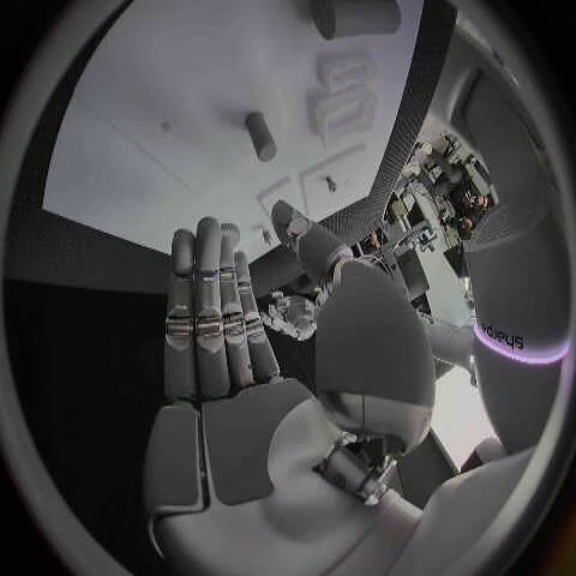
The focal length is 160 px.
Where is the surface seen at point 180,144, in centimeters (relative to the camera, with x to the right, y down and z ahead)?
(-9.5, -10.6, 10.9)

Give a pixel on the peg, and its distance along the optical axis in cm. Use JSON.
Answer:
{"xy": [259, 136], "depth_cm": 11.2}

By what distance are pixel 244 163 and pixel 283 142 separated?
0.050m

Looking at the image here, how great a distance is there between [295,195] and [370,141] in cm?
14.0

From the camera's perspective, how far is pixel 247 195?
0.209m

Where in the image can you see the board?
[132,143]

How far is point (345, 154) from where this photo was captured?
199mm

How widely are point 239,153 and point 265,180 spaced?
5.6 cm

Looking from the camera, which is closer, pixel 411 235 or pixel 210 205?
pixel 210 205

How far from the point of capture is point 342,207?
0.344 metres

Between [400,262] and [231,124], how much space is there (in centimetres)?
145.0

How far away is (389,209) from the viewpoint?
1.108 metres

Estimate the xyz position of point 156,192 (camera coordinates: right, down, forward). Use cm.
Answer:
(-13.9, -8.3, 13.3)

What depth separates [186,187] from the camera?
151 millimetres

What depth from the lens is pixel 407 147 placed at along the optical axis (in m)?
0.221

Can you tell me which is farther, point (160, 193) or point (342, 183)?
point (342, 183)

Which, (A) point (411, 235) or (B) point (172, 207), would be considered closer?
(B) point (172, 207)

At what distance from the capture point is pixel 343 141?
17.7 cm

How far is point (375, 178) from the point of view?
281mm
